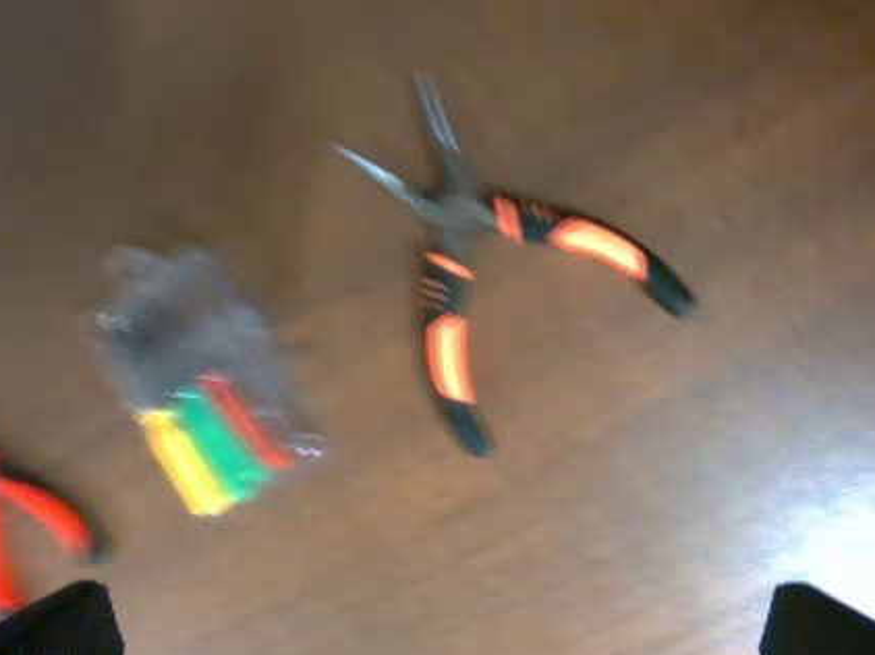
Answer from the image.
Question: In terms of horizontal position, does the handle at pixel <533, 220> sit left of the gripper? Reply YES or NO.
Answer: NO

Question: Moving the gripper 12 centimetres ahead, are its fingertips carried past the handle at pixel <533, 220>? Reply YES or NO.
Answer: NO

